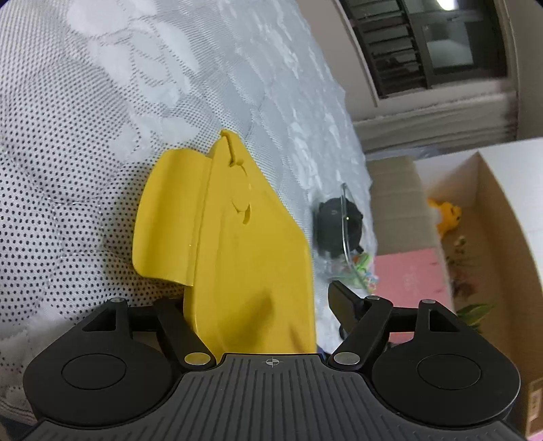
Question: Along the viewing direction, how far away is the surface at column 287, row 174?
Answer: 31.1 cm

Question: Along the viewing direction, how far away is the surface at column 388, row 316?
Answer: 8.3 cm

Question: Along the viewing direction, how far away is the surface at column 237, row 106?
Answer: 22.9 cm

Question: Along the viewing direction, how far away is the surface at column 442, row 135?
Answer: 186.9 cm

Question: Along the viewing direction, how far away is the surface at column 407, row 280?
Answer: 81.9 cm

Question: Along the viewing direction, how far away is the surface at column 279, row 131?
Answer: 31.6 cm

